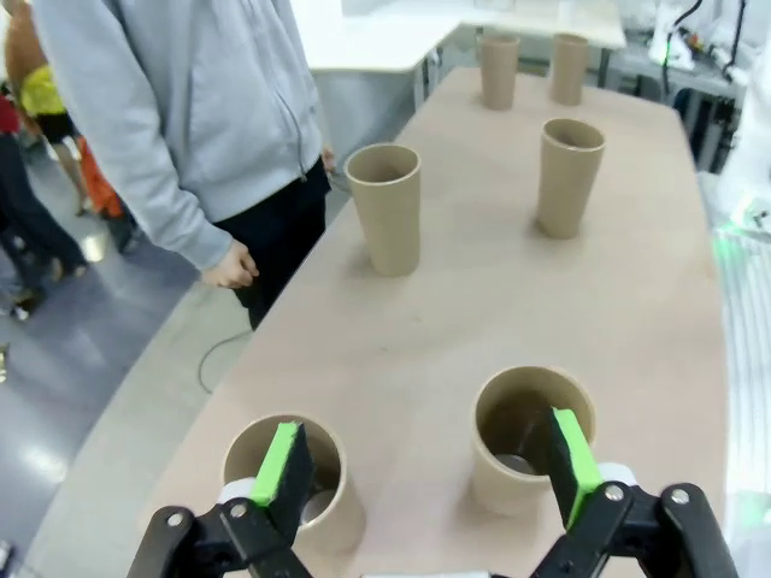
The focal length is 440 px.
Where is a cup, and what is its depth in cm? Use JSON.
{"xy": [398, 249], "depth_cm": 54.8}
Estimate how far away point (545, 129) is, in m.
0.526
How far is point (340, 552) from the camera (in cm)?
36.4
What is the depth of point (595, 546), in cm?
6.9
